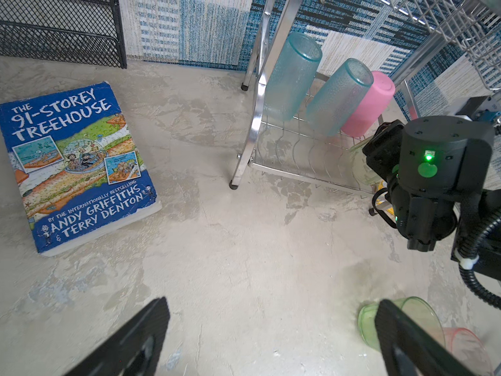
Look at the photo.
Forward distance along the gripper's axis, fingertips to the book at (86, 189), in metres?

0.183 meters

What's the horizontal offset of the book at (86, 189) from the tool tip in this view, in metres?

Left 0.227 meters

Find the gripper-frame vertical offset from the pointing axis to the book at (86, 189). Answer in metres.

Down 0.036 meters

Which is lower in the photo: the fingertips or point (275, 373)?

Point (275, 373)

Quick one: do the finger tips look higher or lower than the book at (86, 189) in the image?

Lower

